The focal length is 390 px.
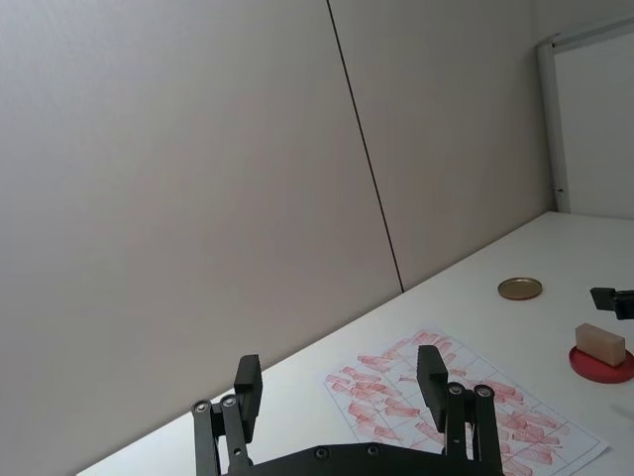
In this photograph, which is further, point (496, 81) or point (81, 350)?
point (496, 81)

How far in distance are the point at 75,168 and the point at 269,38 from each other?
0.317m

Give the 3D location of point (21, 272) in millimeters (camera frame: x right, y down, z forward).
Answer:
(-361, 49, 470)

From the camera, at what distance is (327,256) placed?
65.8 centimetres

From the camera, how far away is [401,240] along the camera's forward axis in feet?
2.371

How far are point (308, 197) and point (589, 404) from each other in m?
0.442

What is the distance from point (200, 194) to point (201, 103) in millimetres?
125

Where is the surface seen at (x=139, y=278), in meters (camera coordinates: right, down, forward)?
(-0.245, 0.063, 0.531)

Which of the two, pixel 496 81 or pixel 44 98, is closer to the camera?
pixel 44 98

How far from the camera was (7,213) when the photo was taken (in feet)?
1.494

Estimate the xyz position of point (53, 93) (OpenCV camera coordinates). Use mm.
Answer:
(-314, -164, 458)

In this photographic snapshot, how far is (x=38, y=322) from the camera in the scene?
1.593 feet

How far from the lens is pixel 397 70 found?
2.184 ft

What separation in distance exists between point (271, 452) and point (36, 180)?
1.412 ft

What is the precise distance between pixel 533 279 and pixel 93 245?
669mm

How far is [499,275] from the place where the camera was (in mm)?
698

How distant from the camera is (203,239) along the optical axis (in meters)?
0.562

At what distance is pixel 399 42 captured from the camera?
659mm

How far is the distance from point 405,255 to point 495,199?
0.827 ft

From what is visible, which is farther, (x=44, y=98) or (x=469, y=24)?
(x=469, y=24)

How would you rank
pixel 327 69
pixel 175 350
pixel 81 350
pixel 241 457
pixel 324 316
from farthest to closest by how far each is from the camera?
pixel 324 316
pixel 327 69
pixel 175 350
pixel 81 350
pixel 241 457

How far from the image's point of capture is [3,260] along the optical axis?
46.0 centimetres

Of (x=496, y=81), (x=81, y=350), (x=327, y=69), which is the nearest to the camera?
(x=81, y=350)
